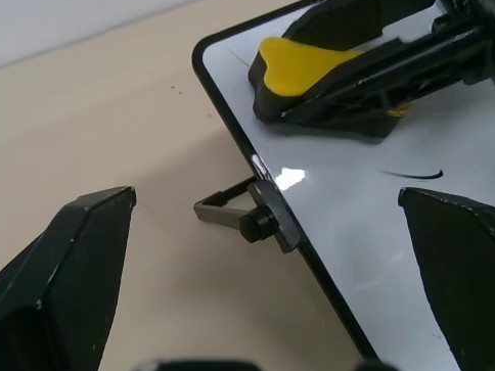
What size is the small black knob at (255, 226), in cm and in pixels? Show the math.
Physical span ≈ 1.5 cm
Edges: (243, 234), (273, 215)
Span in pixels = √((273 − 243)² + (234 − 215)²) = 36 px
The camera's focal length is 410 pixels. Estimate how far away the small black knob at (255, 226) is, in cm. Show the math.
Depth = focal length × physical span / span in pixels = 410 × 1.5 / 36 = 17.1 cm
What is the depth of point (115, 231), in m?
0.089
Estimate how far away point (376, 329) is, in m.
0.168
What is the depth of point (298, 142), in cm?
18.8
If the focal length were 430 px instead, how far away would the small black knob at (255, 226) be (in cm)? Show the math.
Depth = focal length × physical span / span in pixels = 430 × 1.5 / 36 = 17.9 cm
